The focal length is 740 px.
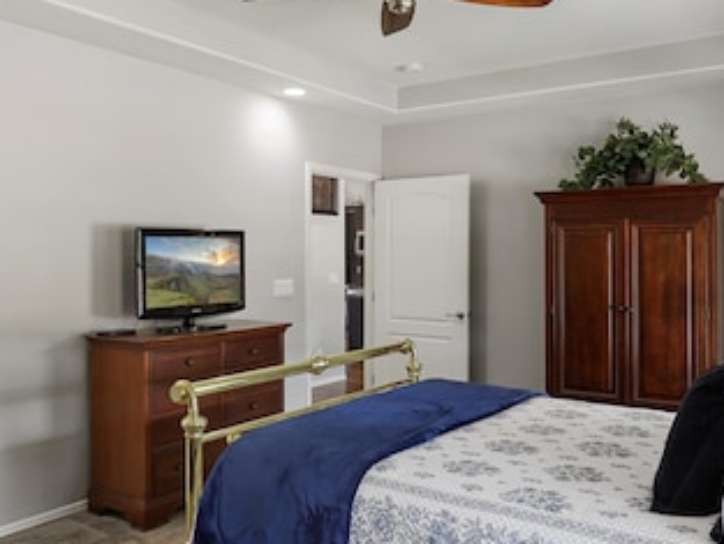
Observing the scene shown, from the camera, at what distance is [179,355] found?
12.2 feet

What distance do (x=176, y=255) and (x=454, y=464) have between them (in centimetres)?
241

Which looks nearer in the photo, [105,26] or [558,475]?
[558,475]

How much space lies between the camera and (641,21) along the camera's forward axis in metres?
4.18

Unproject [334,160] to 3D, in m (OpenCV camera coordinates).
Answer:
(-0.21, -0.84, 5.66)

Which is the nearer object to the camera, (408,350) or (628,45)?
(408,350)

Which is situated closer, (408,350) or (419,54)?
(408,350)

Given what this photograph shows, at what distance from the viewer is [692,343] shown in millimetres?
4396

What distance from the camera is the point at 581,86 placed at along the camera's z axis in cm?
491

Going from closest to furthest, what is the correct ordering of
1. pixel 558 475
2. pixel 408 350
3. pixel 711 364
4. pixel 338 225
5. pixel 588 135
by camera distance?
pixel 558 475 < pixel 408 350 < pixel 711 364 < pixel 588 135 < pixel 338 225

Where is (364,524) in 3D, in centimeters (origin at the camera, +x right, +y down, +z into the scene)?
(1, 70, 205)

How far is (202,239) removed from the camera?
4.29m

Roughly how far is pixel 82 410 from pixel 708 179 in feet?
13.3

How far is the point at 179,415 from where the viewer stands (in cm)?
374

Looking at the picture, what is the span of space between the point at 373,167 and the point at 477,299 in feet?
4.52

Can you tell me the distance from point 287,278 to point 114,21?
85.6 inches

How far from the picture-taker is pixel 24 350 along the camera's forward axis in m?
3.60

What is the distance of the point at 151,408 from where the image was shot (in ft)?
11.8

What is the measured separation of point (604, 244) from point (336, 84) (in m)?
2.06

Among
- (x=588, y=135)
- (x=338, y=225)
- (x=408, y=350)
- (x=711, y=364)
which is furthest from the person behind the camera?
(x=338, y=225)

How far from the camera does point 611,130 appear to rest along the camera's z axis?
204 inches

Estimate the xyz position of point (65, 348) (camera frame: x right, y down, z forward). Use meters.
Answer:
(-1.53, 0.39, 3.80)

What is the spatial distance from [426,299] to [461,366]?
57cm
